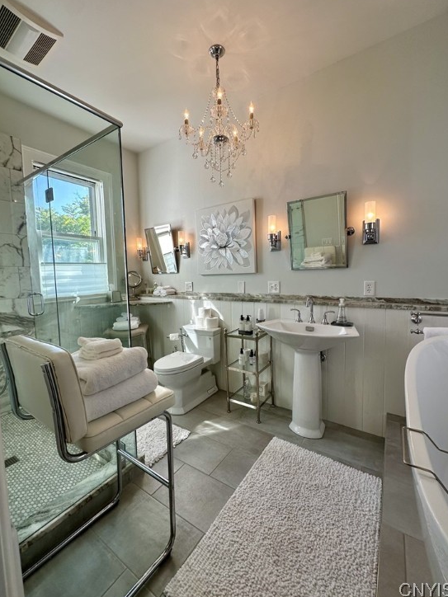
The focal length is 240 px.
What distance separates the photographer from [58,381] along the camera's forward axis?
78 cm

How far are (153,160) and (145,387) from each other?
9.14ft

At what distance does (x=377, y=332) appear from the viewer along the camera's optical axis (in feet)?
5.92

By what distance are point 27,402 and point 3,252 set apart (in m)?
1.50

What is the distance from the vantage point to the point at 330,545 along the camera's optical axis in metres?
1.16

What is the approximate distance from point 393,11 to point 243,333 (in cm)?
232

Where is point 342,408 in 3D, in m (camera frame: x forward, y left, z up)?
(1.98, -0.94, -0.87)

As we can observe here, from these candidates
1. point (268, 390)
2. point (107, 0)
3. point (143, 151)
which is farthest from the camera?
point (143, 151)

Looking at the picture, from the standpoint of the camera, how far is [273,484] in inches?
58.7

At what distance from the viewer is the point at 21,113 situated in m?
1.80

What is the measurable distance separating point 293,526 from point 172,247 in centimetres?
248

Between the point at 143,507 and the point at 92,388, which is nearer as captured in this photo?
the point at 92,388

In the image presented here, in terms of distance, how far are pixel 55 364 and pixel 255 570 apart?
1193mm

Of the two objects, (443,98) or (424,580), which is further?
(443,98)

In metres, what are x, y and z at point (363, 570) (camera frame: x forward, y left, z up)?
(1.08, -0.59, -1.14)

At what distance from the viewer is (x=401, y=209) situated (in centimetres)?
165

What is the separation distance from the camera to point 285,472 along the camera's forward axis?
5.18ft

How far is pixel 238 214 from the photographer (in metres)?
2.28

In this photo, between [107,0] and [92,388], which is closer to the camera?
[92,388]

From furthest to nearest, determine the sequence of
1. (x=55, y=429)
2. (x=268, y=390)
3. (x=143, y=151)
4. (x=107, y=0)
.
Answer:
1. (x=143, y=151)
2. (x=268, y=390)
3. (x=107, y=0)
4. (x=55, y=429)

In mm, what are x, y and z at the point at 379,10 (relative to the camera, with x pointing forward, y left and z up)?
(1411, -914, 1705)

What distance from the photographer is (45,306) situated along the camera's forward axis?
1991mm

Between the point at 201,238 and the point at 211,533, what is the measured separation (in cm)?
223
